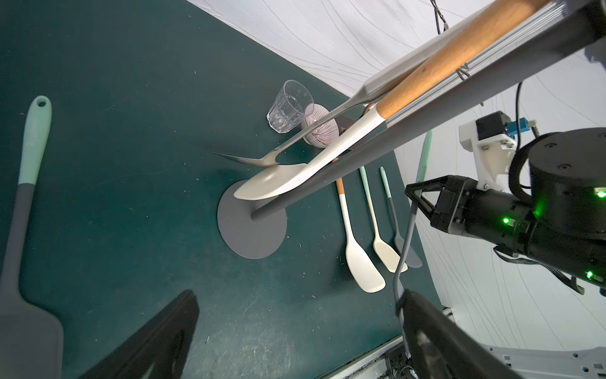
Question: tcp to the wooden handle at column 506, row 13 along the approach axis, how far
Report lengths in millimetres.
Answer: 78 millimetres

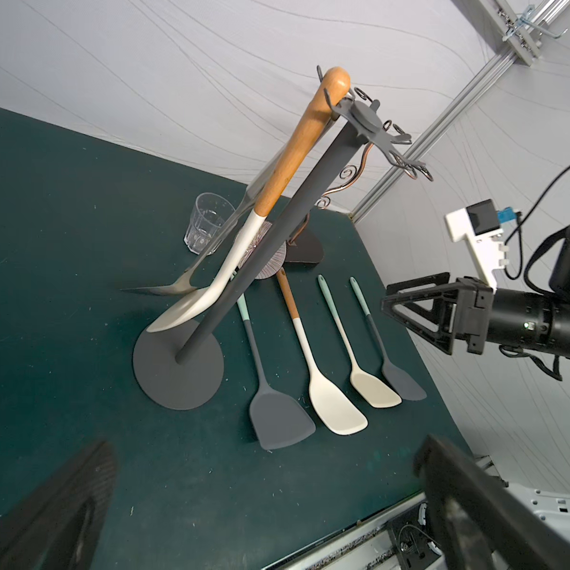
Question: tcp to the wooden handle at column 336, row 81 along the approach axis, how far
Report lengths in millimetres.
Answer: 180 millimetres

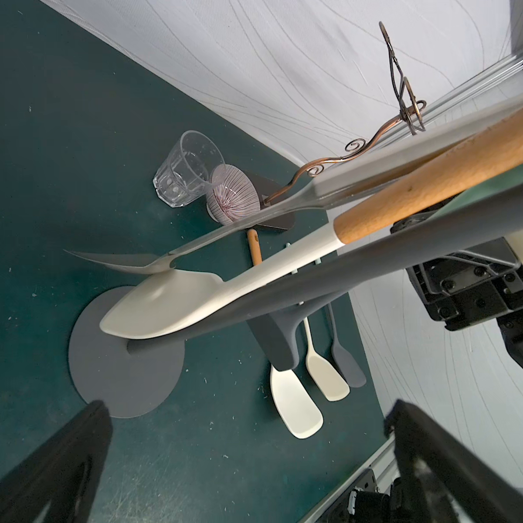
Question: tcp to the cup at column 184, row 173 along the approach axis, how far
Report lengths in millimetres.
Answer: 345 millimetres

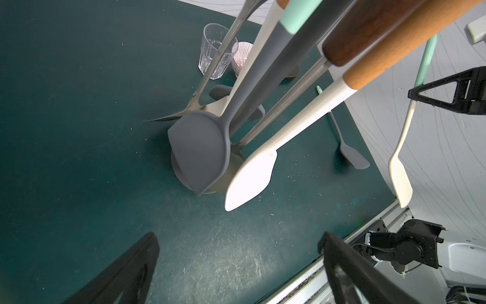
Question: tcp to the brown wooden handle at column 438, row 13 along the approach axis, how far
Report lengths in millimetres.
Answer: 22 millimetres

